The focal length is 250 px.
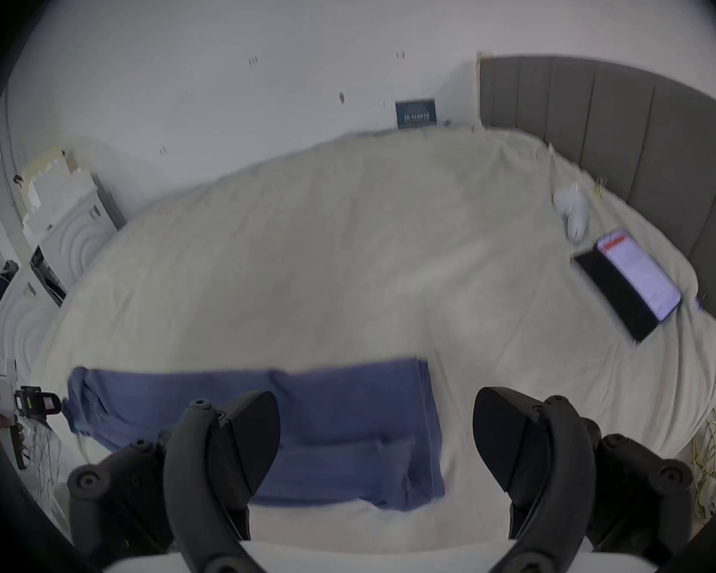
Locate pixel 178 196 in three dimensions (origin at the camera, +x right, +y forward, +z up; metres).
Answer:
(-0.924, 0.986, 0.441)

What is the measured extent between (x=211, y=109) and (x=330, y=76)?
0.572 meters

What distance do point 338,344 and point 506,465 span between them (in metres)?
0.208

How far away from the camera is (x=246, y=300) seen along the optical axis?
1.083 feet

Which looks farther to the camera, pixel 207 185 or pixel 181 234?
pixel 207 185

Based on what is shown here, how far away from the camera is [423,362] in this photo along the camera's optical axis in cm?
22.2

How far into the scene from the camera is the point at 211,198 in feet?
2.389

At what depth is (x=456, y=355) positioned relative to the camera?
22.1cm

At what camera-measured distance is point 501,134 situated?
1.816 feet

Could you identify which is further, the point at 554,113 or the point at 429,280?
the point at 554,113

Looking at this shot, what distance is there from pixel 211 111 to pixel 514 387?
1394 mm

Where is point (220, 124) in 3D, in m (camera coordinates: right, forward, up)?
(-0.665, 0.878, 0.748)

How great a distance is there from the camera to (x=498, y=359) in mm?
206

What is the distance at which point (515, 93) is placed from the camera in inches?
19.30

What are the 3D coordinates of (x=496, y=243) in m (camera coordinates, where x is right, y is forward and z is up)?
(0.189, 0.296, 0.058)

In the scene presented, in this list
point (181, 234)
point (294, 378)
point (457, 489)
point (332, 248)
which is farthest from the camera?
point (181, 234)

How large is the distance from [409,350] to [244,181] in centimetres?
80.6

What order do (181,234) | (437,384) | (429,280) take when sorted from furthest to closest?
1. (181,234)
2. (429,280)
3. (437,384)

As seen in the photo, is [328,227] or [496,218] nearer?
[496,218]

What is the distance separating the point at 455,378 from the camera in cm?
20.7

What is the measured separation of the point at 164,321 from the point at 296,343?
27.9cm

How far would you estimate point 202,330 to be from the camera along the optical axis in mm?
311

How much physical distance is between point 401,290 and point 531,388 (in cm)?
17.9
